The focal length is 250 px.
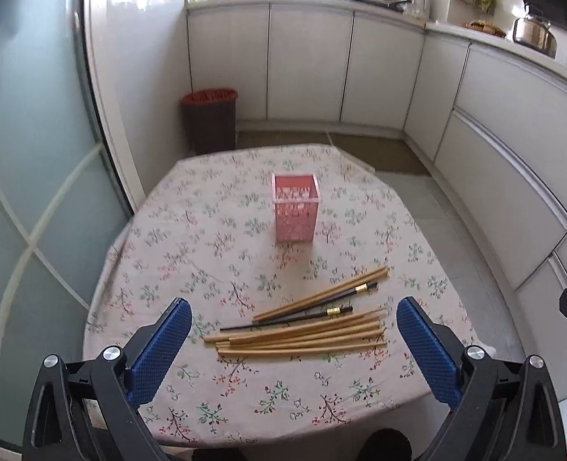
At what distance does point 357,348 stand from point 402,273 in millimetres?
170

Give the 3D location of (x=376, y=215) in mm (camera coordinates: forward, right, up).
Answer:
(514, 197, 33)

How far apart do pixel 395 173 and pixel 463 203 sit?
1.227 feet

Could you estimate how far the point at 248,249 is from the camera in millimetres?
445

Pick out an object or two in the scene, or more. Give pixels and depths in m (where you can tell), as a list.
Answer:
- red liner [210,95]: 1.095 m
- pink perforated square holder [296,212]: 0.404 m
- flowered tablecloth [197,249]: 0.440 m
- glass door [17,166]

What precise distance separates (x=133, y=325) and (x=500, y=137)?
1.120 m

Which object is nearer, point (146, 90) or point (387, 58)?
point (146, 90)

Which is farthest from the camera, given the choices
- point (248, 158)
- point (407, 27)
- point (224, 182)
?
point (407, 27)

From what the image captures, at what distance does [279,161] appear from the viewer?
630mm

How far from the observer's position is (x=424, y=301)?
1.212ft

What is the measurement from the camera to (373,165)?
1154 millimetres

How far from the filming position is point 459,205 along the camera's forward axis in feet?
2.979

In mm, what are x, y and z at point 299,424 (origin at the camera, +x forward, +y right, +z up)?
(247, 17, -243)

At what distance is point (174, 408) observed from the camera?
0.816 feet

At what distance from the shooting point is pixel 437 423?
1.316 feet

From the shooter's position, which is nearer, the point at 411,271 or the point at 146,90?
the point at 411,271

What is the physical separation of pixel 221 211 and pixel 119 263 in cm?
23.7

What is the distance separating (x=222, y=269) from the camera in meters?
0.414
